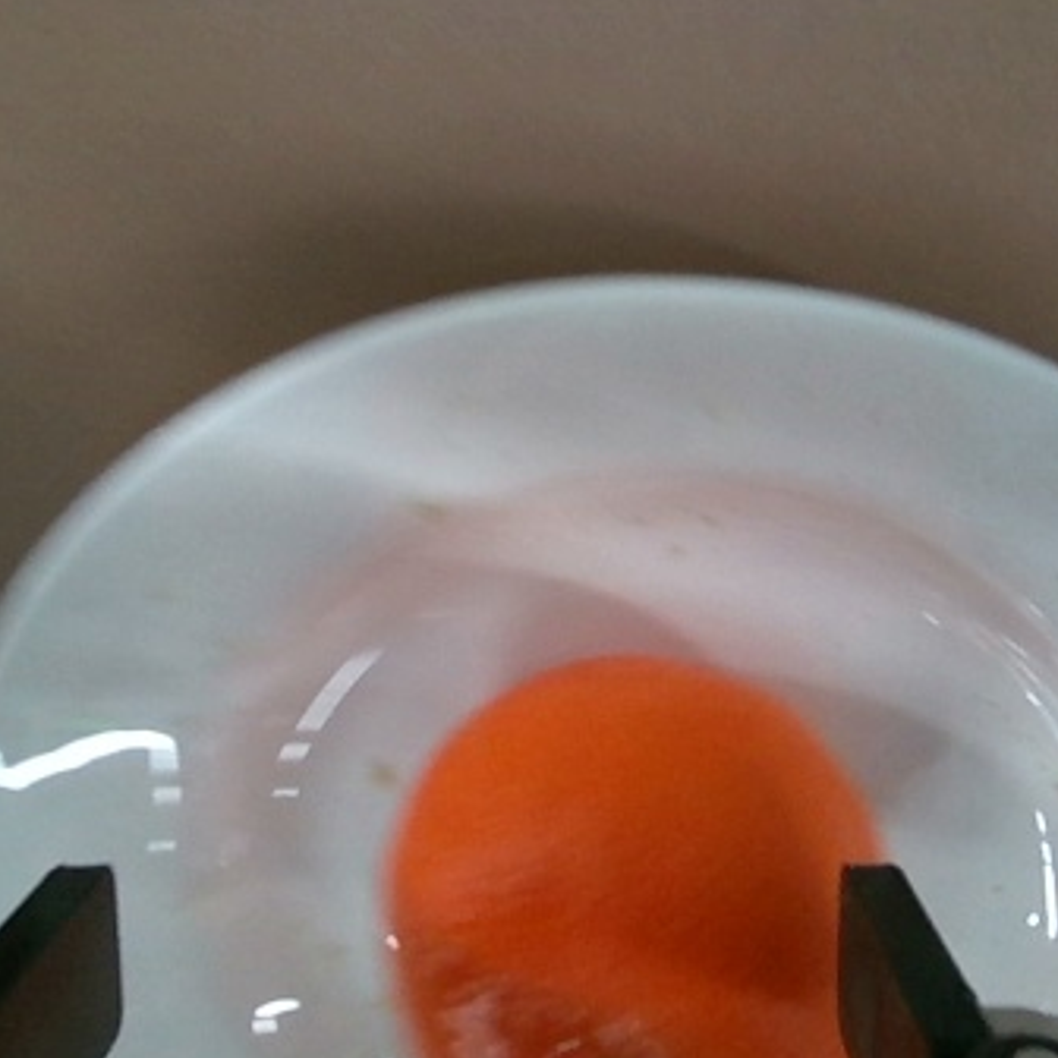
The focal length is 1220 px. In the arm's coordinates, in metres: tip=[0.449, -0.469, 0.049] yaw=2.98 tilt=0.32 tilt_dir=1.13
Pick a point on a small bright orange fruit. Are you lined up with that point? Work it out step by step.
Small bright orange fruit: pixel (631, 952)
Where the gripper would land: (481, 890)
Gap right in the image ~ 0.021 m
Gap up in the image ~ -0.003 m
Image right, in the arm's axes = (cos(yaw), sin(yaw)) = (cos(2.98), sin(2.98)) = (-0.987, 0.161)
Image up, in the arm's axes = (-sin(yaw), cos(yaw)) = (-0.161, -0.987)
Move = gap right * image right + gap up * image up = 0.021 * (-0.987, 0.161) + (-0.003) * (-0.161, -0.987) = (-0.020, 0.006) m
Goal = tip + move = (0.449, -0.469) + (-0.020, 0.006) = (0.429, -0.463) m
Length of the move = sqrt((-0.020)**2 + 0.006**2) = 0.021 m
Lined up (within 0.02 m)? 0.021 >= 0.02, so no
